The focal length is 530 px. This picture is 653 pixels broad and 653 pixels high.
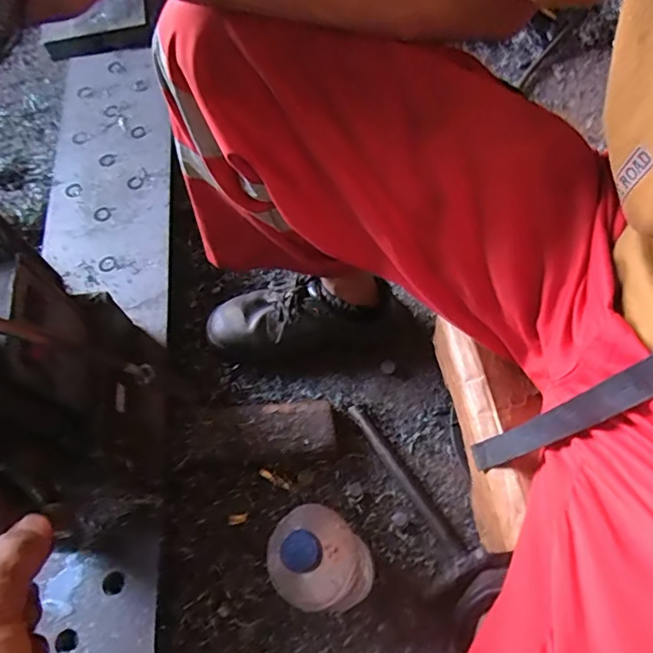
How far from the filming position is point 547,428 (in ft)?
1.466

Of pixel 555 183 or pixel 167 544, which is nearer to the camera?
pixel 555 183

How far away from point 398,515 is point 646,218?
51.2 cm

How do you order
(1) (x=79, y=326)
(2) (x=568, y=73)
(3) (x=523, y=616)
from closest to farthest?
(3) (x=523, y=616)
(1) (x=79, y=326)
(2) (x=568, y=73)

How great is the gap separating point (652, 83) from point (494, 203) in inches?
6.24

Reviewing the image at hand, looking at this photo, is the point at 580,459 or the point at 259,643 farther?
the point at 259,643

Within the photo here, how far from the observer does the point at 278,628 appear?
25.96 inches

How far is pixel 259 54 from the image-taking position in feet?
1.138

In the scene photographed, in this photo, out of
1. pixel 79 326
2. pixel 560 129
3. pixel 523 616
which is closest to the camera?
pixel 523 616

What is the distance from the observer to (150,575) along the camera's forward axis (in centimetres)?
62.1

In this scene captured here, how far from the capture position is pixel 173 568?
687 millimetres

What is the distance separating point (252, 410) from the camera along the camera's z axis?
0.737 m

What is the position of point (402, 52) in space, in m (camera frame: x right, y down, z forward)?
(0.055, -0.196, 0.381)

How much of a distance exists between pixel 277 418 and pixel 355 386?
5.18 inches

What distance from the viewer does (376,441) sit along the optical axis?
744mm

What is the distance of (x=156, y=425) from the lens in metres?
0.694

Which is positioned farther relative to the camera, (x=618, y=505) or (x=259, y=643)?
(x=259, y=643)

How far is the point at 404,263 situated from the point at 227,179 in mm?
174

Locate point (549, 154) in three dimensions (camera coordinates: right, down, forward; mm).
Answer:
(178, -137, 425)

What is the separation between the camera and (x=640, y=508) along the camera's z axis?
36.2cm

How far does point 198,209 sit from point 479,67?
12.66 inches

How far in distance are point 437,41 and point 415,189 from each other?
106 mm

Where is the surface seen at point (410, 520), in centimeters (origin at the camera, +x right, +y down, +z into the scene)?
(11.2, 25.9, 71.3)
